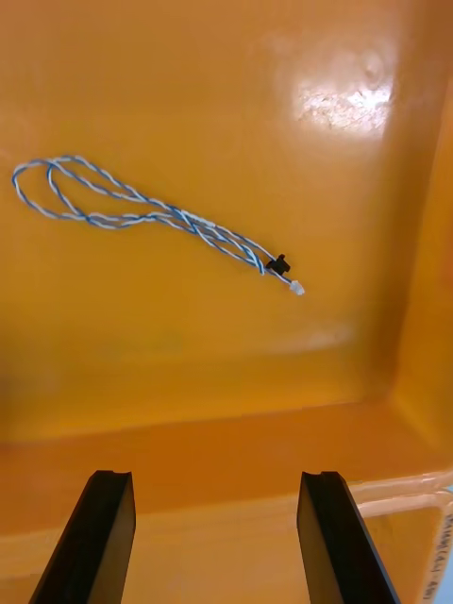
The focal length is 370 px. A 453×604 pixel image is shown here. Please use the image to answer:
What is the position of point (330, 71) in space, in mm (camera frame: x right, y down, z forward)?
(58, -119, 190)

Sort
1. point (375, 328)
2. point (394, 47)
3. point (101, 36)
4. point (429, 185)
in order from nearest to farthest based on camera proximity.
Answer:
point (101, 36)
point (394, 47)
point (429, 185)
point (375, 328)

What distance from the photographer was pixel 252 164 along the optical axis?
201 mm

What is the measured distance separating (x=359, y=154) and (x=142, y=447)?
22.2cm

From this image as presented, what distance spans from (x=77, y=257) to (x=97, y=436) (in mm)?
124

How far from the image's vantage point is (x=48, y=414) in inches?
9.46

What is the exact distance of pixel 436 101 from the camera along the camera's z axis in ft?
0.670

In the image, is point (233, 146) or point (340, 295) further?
point (340, 295)

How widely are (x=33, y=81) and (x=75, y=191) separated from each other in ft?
0.169

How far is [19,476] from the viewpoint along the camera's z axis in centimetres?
22.4

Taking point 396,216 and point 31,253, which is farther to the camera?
point 396,216

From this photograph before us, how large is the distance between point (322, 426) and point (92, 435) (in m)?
0.157

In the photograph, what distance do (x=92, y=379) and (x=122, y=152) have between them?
0.450 feet

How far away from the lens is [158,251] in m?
0.211

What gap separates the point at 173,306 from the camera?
0.225 m

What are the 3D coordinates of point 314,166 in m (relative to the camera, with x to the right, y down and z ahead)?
(0.054, -0.075, 0.207)

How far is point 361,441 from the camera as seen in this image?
246mm

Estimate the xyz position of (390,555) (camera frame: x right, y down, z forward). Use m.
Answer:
(0.142, 0.210, 0.305)

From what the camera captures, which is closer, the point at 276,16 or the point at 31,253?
the point at 276,16

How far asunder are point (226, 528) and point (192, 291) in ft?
0.454

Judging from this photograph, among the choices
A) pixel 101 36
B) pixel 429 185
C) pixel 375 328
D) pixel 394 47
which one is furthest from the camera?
pixel 375 328

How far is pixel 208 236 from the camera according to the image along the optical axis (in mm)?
212

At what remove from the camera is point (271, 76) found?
18.7cm
